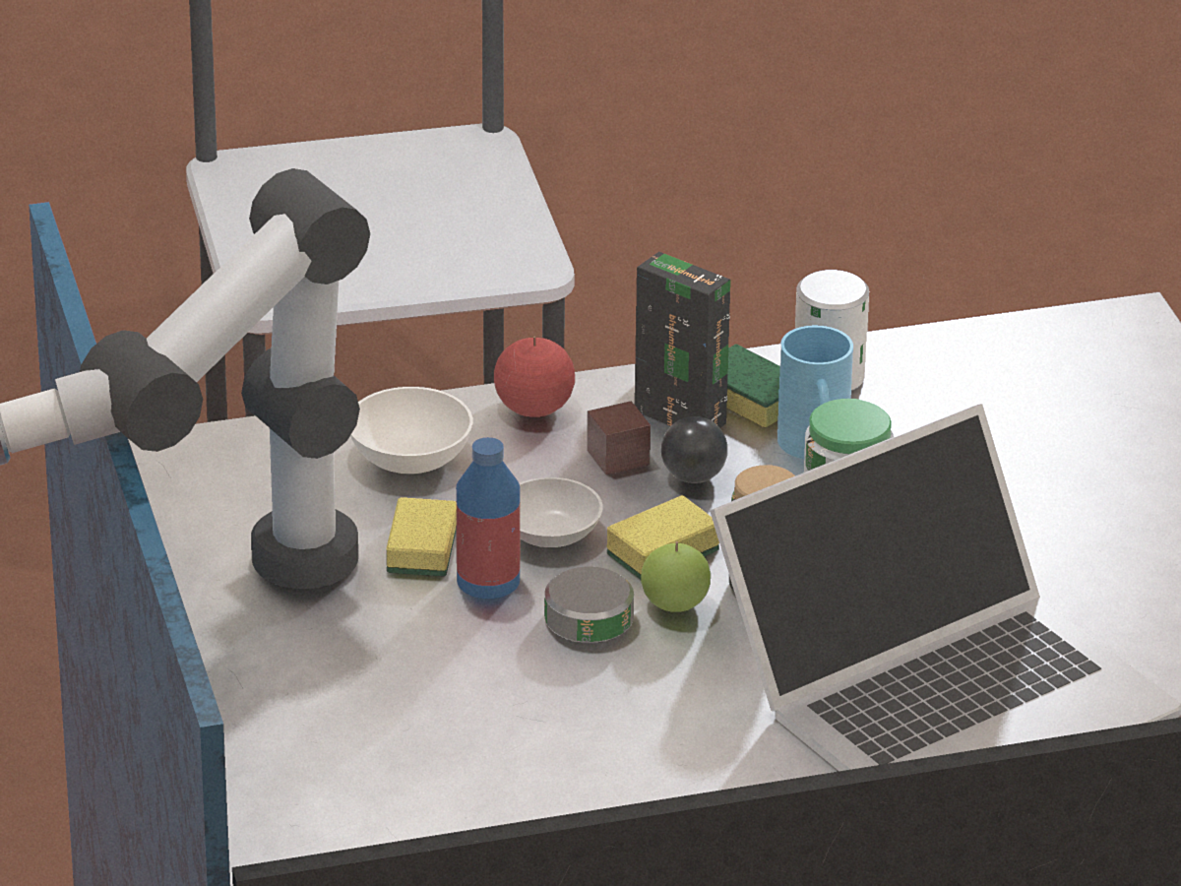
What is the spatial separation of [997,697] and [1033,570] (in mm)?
230

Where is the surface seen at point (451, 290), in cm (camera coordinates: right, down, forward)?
(-17.3, -18.9, 587.2)

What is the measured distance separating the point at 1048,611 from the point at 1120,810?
0.327m

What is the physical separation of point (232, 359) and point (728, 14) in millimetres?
1246

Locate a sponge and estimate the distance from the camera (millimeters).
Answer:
(421,537), 4573 millimeters

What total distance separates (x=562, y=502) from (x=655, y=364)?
19.9 cm

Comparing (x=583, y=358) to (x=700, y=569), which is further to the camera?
(x=583, y=358)

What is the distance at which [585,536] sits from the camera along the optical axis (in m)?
4.600

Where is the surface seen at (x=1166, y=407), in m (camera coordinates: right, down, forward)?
(0.589, -0.037, 4.830)

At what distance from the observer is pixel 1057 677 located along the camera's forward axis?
14.498 feet

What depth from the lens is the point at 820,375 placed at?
4.687m

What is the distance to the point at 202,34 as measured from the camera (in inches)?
237.24

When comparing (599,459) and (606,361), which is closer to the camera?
(599,459)

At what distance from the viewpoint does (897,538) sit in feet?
14.601

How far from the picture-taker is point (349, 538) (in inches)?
179.49

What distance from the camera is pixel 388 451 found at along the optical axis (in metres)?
4.742

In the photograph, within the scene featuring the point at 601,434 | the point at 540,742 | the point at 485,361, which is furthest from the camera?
the point at 485,361

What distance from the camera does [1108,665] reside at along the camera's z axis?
4.437 metres

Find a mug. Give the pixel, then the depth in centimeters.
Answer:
[810, 379], 469.1 centimeters
